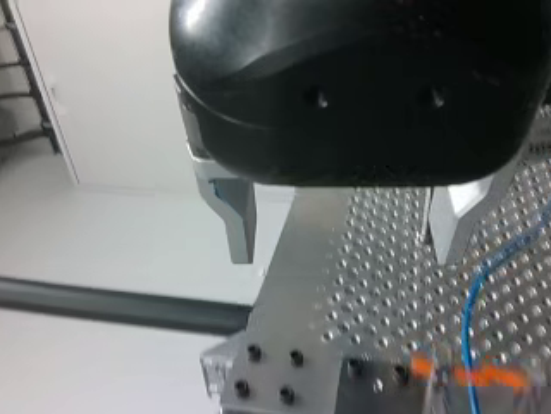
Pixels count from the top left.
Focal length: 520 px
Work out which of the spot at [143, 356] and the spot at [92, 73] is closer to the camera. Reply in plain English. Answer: The closer one is the spot at [143, 356].
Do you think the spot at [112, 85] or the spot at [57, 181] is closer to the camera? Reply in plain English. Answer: That would be the spot at [112, 85].
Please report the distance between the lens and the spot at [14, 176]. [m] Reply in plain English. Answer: The spot at [14, 176] sits about 2.04 m away.
